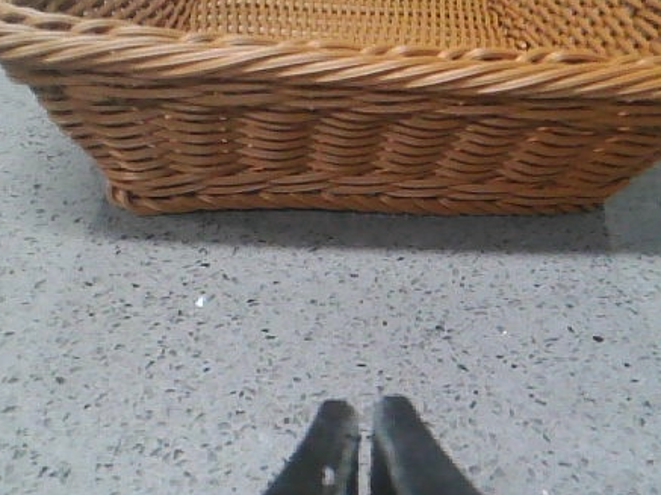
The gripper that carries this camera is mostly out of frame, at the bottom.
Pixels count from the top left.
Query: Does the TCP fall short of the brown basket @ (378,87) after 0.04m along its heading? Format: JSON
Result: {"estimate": true}
